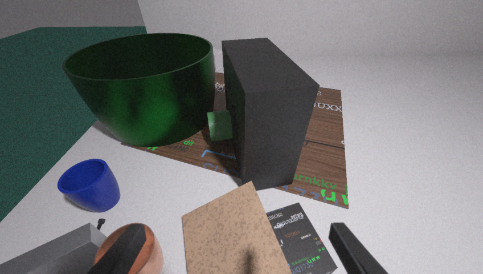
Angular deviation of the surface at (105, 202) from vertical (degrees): 9
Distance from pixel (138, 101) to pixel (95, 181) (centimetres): 12.2
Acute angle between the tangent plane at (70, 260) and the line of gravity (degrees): 0
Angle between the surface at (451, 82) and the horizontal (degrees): 0
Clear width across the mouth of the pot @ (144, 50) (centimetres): 24.4
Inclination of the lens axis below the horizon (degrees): 42
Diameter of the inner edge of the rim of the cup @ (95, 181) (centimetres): 4.8
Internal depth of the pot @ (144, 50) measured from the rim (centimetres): 14.0
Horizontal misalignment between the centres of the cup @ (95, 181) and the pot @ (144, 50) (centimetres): 22.2
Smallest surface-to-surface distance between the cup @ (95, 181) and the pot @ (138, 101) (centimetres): 7.2
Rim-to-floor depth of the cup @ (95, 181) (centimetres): 5.8
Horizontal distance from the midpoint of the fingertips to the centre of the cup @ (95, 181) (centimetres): 23.2
